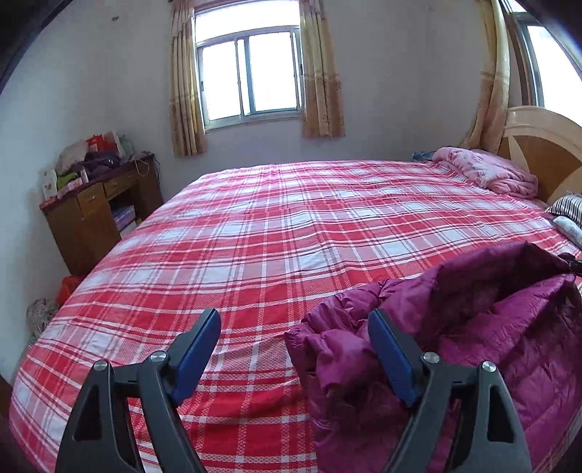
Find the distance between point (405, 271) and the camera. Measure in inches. Somewhere near 12.9 in.
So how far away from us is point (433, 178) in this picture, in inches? 32.7 in, roughly.
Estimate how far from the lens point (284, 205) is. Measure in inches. 24.2 in from the camera.
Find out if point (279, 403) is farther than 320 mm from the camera nope
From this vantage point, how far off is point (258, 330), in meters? Looks like 0.261 m.
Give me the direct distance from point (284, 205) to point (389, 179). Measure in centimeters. Looks like 46.8 cm.
